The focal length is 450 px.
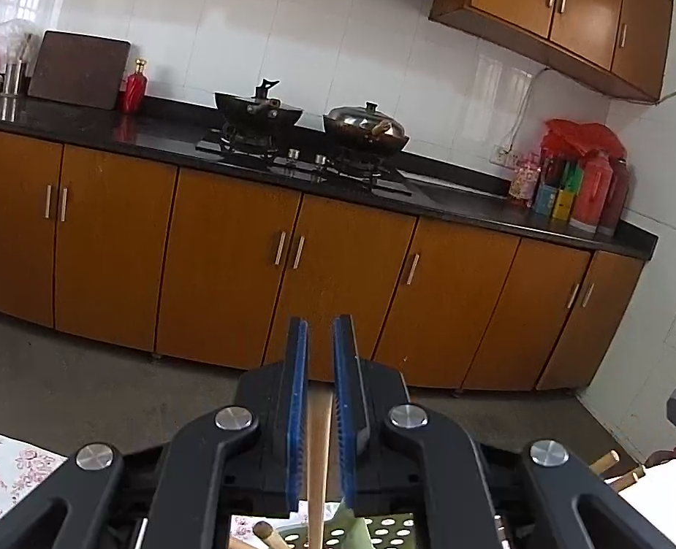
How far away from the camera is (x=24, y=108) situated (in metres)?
1.25

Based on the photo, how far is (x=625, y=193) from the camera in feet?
5.75

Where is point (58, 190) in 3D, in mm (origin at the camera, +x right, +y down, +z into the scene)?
(-848, -232, 1166)

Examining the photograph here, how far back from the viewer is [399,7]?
1.63m

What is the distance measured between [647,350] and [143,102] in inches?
92.41

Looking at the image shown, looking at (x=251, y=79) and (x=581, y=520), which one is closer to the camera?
(x=581, y=520)

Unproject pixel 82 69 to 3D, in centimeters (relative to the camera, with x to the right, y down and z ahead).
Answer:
(-101.8, -78.8, 144.9)

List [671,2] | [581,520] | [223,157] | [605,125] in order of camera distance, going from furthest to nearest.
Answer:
[605,125]
[671,2]
[223,157]
[581,520]

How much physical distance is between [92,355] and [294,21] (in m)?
1.49

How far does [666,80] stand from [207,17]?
6.830 feet

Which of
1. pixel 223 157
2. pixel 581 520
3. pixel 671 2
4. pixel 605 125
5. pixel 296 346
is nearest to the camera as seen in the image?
pixel 581 520

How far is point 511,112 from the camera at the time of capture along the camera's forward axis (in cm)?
188.7

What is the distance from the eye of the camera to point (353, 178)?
4.769ft

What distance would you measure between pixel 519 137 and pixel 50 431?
7.174 feet

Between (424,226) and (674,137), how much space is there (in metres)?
1.30

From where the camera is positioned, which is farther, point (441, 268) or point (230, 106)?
point (441, 268)

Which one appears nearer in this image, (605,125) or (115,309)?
(115,309)

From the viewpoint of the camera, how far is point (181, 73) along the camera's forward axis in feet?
5.22

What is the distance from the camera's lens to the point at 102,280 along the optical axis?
1.31 metres

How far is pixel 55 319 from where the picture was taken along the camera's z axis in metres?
1.34

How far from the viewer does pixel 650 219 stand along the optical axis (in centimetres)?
167.6

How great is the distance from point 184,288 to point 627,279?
177.4 cm

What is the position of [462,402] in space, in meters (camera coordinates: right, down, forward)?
(0.507, 0.534, 1.758)
